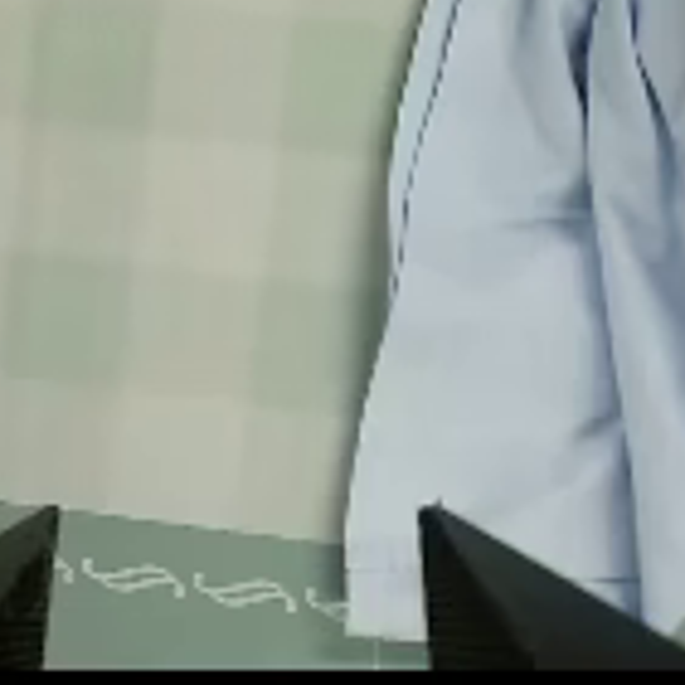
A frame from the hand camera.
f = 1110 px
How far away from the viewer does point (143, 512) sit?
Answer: Close to 35.0 cm.
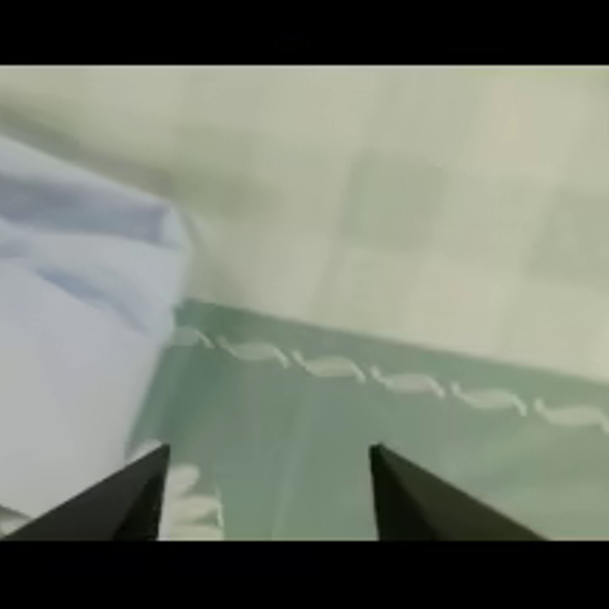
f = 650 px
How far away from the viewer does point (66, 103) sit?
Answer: Close to 27.7 cm.
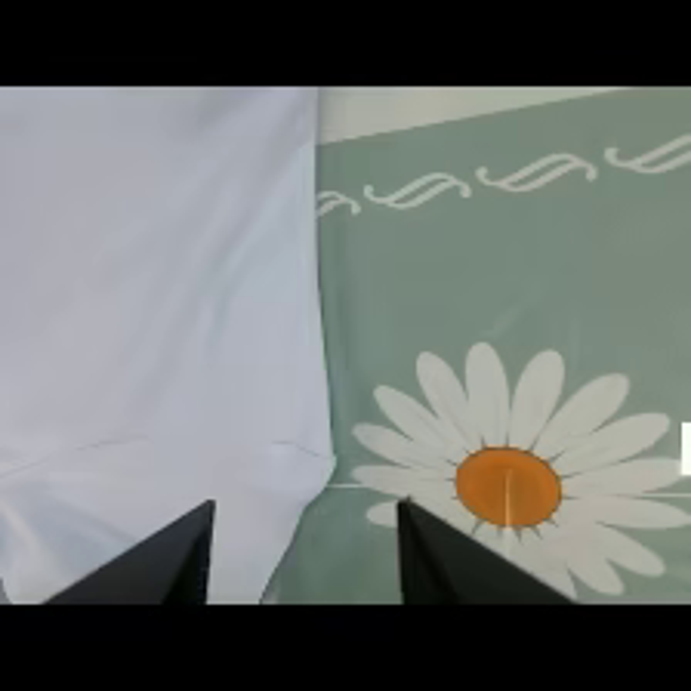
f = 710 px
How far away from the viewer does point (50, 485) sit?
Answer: Close to 38.3 cm.
